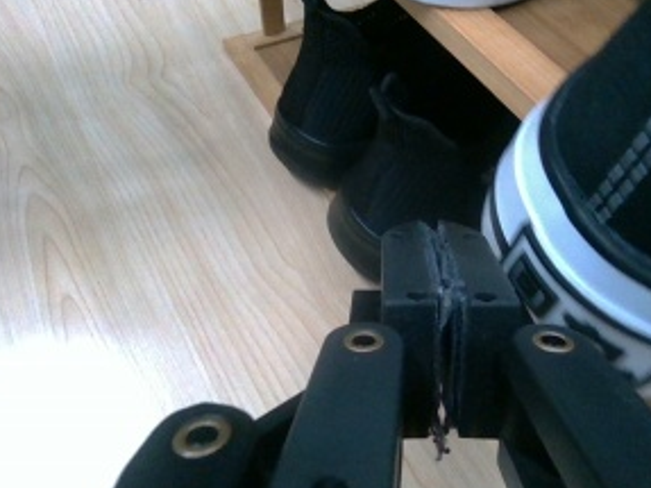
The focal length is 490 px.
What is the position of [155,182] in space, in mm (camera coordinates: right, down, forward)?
(-121, -44, 369)

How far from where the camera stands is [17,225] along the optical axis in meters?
0.348

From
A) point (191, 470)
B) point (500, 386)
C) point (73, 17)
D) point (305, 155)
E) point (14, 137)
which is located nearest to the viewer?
point (191, 470)

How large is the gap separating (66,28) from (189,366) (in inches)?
13.68

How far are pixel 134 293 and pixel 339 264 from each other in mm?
129

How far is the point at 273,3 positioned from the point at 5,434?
364 millimetres

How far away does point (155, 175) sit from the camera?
373 millimetres

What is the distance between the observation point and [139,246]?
34.0 cm

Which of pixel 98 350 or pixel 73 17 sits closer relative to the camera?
pixel 98 350

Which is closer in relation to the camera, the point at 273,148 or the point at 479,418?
the point at 479,418

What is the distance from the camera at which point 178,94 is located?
421 millimetres

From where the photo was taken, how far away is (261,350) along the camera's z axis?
0.300m

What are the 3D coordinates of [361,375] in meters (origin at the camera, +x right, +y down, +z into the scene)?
(0.005, 0.018, 0.066)

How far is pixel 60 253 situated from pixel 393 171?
0.224m

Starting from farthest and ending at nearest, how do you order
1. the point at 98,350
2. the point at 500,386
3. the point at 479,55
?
the point at 98,350 → the point at 479,55 → the point at 500,386

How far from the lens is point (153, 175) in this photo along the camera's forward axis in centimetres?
37.3

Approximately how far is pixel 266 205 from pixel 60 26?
278mm

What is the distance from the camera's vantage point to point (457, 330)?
0.263ft

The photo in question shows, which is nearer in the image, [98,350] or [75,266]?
[98,350]

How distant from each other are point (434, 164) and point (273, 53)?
25.6cm

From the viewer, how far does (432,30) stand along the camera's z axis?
0.175 meters

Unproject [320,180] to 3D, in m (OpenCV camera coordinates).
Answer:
(-0.002, -0.044, 0.344)

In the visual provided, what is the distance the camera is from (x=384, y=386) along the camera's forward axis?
0.064m
